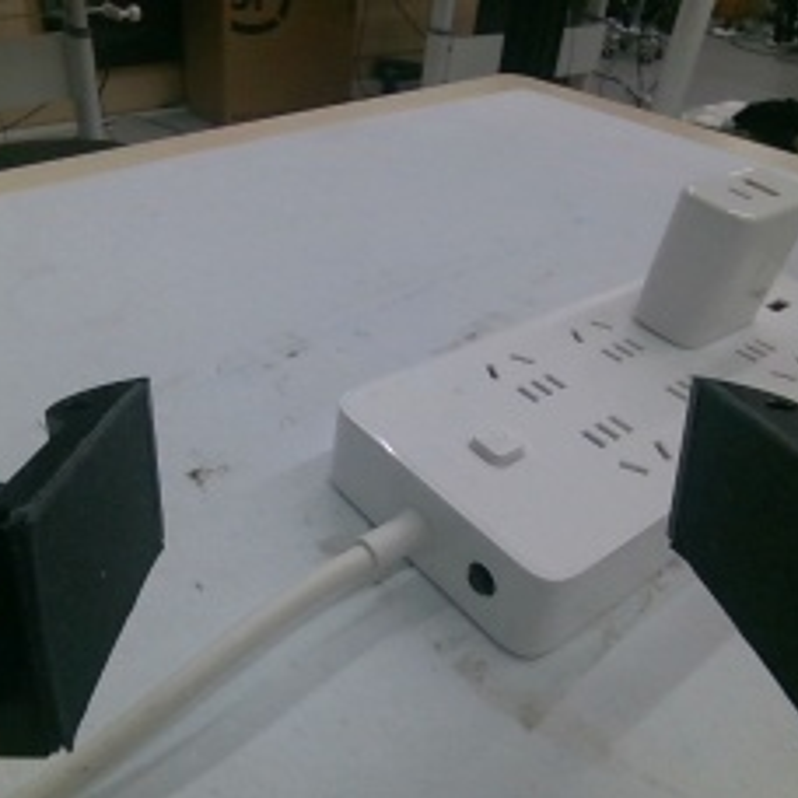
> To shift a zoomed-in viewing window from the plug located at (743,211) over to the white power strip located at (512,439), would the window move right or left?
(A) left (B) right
(A) left
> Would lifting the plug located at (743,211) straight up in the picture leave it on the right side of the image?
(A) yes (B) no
(A) yes
